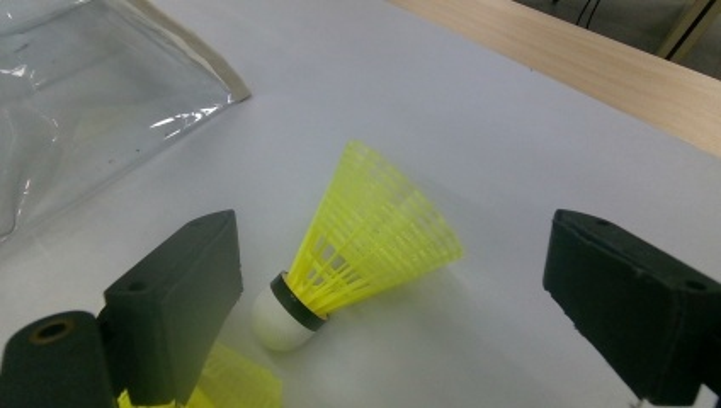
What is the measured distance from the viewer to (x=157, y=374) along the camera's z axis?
63 millimetres

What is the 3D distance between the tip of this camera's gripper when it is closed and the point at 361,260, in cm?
2.5

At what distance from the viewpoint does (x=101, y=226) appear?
18.7 centimetres

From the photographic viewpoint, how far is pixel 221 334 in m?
0.156

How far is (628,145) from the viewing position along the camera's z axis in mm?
201

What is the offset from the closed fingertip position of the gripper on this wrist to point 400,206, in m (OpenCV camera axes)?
(0.005, -0.006, 0.012)

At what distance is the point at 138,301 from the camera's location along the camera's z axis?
6.0 centimetres

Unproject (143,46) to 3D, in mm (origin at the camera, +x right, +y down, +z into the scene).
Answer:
(-158, -114, 267)

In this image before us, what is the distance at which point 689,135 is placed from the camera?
0.233 m

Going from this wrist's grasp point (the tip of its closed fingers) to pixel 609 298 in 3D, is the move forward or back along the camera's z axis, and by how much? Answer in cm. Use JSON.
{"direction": "back", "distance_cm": 3.7}

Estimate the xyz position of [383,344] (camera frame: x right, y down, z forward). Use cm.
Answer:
(1.0, 5.7, 15.1)

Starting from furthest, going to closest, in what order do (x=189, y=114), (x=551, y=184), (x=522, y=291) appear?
(x=189, y=114) > (x=551, y=184) > (x=522, y=291)

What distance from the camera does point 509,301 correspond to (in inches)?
6.21

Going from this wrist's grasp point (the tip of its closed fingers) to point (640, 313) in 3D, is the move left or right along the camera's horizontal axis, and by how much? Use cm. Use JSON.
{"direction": "right", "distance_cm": 4.4}

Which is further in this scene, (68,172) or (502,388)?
(68,172)

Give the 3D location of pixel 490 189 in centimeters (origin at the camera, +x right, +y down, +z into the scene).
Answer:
(6.7, -0.7, 18.9)

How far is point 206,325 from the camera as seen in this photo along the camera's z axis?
3.06 inches

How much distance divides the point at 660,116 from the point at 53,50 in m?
0.429

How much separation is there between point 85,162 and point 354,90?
0.534 ft

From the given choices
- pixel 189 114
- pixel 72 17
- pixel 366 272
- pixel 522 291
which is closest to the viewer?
pixel 366 272

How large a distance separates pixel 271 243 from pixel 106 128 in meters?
0.138

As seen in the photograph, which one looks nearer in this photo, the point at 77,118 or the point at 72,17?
the point at 77,118

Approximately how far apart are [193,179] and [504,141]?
0.567 ft

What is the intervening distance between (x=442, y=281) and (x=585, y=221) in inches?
3.34

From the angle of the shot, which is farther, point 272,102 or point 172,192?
point 272,102

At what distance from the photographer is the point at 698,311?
6.1cm

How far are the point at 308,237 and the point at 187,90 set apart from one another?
158 mm
